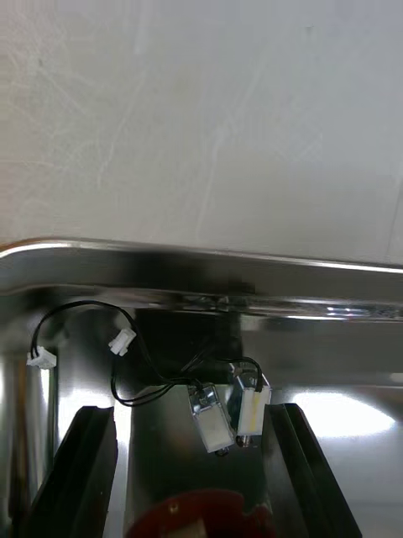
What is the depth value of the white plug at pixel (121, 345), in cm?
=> about 12.0 centimeters
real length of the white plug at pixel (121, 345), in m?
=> about 0.011 meters
